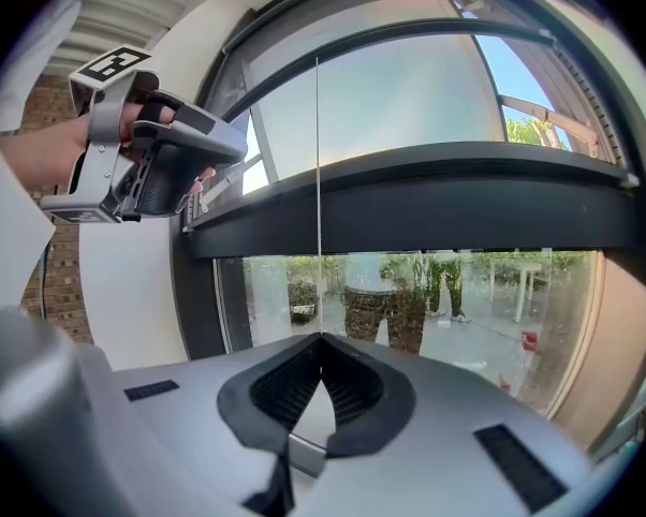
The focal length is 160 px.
Taking depth into account, what's the distance between the point at 193,197 and the point at 355,124? Measure in centimeters. Answer: The Euclidean distance from the point at 193,197 to the point at 355,124 measures 51.7 centimetres.
Taking depth into account, what's the distance between the point at 385,151 and the point at 200,339? Measure in centimeters. Answer: The Euclidean distance from the point at 385,151 to the point at 200,339 measures 59.4 centimetres.
Taking depth into account, what's the distance between the point at 192,349 and the point at 276,220? Measure in centimeters. Answer: The Euclidean distance from the point at 192,349 to the point at 276,220 measures 47.1 centimetres.
For this image, determine the depth of the point at 193,197. Measure in centimeters. Answer: The distance from the camera to the point at 193,197 is 34.6 centimetres.
Looking at this photo, is the point at 192,349 farther from the camera than the point at 430,202? Answer: yes
